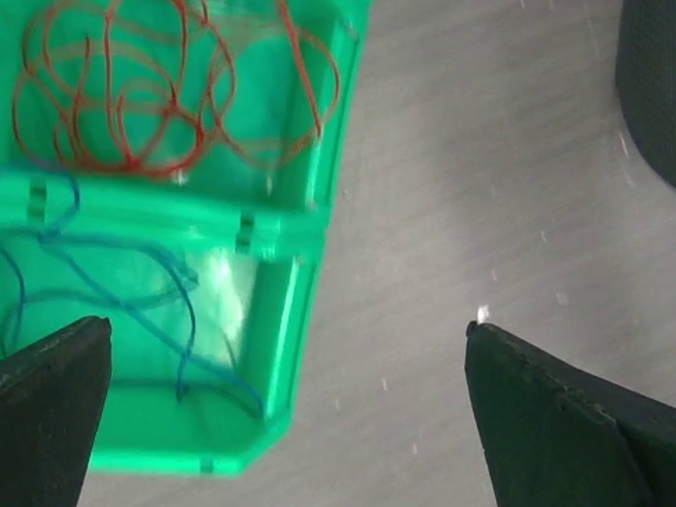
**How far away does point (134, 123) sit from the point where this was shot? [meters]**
Roughly 0.312 metres from the viewpoint.

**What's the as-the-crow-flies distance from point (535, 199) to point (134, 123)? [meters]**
0.264 metres or so.

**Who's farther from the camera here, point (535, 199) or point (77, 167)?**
Point (535, 199) is the farther one.

